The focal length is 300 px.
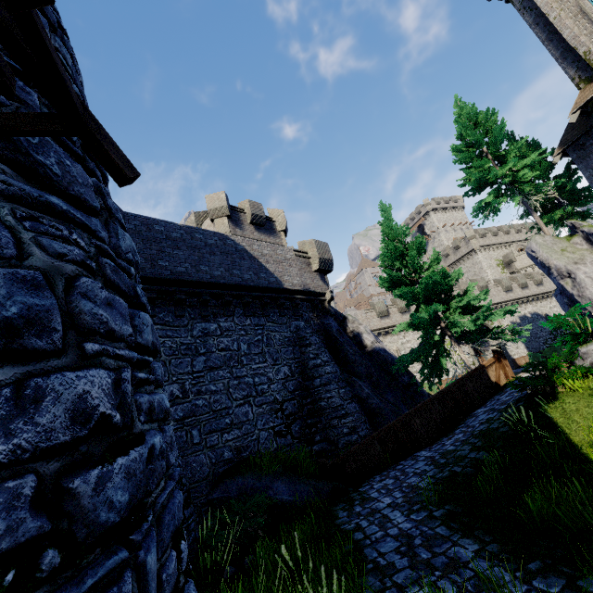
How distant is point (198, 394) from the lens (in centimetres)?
1016

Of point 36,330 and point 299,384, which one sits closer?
point 36,330

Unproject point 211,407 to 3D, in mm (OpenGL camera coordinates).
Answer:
(-2940, -3839, -10281)

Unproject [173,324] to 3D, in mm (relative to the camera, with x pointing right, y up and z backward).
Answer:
(-4374, -1007, -10562)

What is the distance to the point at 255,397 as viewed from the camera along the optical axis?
38.0 ft

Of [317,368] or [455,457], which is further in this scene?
[317,368]

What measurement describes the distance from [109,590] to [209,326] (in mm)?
10156

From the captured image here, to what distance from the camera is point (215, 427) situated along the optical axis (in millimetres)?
10086

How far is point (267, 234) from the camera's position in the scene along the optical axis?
72.2 feet

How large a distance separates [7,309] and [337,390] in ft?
41.6

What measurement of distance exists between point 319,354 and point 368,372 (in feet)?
9.38

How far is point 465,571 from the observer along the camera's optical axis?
4.01 meters

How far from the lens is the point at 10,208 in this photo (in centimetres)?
207

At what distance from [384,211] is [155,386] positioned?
1527 cm

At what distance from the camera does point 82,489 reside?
5.29 ft

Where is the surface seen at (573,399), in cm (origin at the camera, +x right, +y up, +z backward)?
(668, -250, -716)

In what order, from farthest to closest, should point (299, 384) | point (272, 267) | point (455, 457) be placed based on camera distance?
point (272, 267) → point (299, 384) → point (455, 457)

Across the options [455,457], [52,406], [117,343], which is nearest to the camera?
[52,406]

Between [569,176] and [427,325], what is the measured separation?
17.6 m

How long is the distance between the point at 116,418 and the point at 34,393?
0.52m

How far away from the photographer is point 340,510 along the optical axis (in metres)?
7.64

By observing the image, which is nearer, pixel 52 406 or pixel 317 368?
pixel 52 406

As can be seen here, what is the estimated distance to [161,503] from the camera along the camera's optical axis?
2.48 meters
